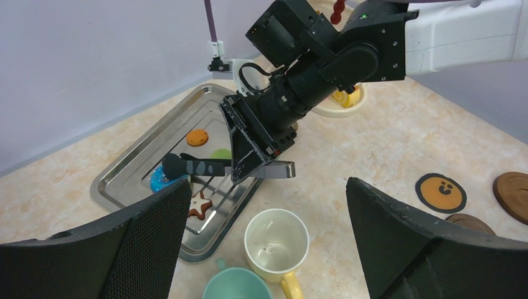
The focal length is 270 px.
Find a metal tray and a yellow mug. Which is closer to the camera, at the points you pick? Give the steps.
Metal tray: pixel (119, 188), depth ~ 47.4 cm
Yellow mug: pixel (276, 236), depth ~ 39.8 cm
Depths: 39.8 < 47.4
Closer: yellow mug
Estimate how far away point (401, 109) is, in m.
0.63
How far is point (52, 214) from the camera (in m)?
0.44
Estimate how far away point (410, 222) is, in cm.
8.5
